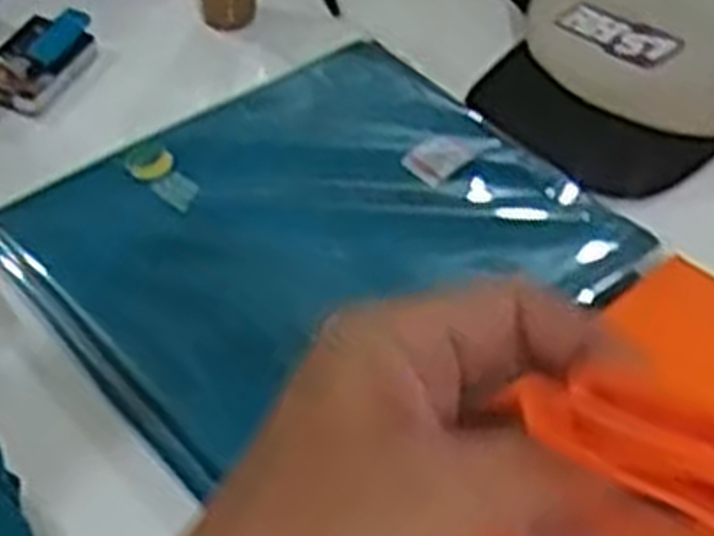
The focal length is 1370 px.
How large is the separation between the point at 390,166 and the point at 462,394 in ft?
1.925

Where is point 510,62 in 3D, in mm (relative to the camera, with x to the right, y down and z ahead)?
(112, -150, 1001)

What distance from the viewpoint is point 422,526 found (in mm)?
329

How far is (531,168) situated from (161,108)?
0.913 ft

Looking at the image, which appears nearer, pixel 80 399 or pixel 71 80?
pixel 80 399

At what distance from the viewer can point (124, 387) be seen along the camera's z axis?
2.720 ft

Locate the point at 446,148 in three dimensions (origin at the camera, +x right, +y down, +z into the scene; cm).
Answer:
(6.1, -8.1, 92.7)

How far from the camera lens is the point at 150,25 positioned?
1035mm

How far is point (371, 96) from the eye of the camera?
3.135 feet

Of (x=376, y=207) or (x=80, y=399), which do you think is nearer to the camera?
(x=80, y=399)

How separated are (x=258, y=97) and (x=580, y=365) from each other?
639mm

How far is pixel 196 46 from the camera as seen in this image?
103.5 centimetres

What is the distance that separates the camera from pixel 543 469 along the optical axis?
34.4cm

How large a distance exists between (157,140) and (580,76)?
11.77 inches

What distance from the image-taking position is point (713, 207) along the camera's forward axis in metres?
0.935

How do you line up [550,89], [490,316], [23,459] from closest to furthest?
[490,316], [23,459], [550,89]

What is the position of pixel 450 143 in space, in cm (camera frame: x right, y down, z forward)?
(6.3, -8.5, 93.2)

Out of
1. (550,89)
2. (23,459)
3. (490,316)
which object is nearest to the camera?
(490,316)

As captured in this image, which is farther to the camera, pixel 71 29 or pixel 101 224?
pixel 71 29

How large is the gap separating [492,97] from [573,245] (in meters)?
0.154

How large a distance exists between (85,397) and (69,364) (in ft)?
0.075

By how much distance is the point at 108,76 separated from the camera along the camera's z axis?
3.282 ft

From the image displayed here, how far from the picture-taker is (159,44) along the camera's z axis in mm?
1029
